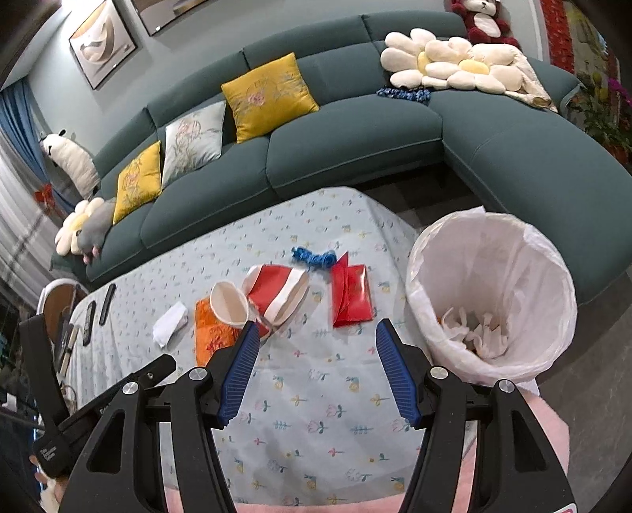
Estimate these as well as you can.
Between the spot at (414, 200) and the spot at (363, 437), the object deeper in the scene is the spot at (414, 200).
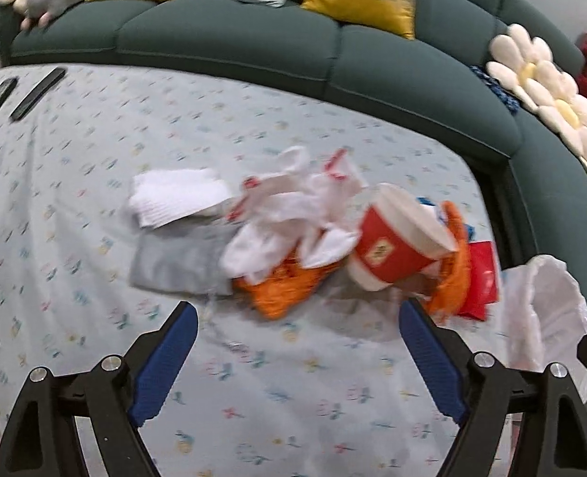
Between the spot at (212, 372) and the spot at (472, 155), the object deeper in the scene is the spot at (472, 155).
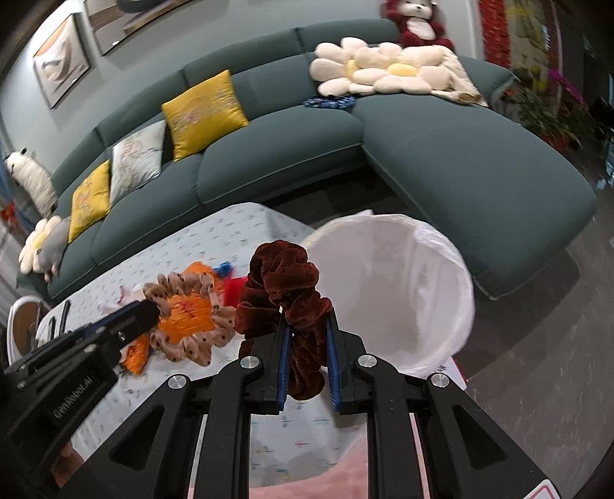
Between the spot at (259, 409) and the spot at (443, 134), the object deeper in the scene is the spot at (443, 134).
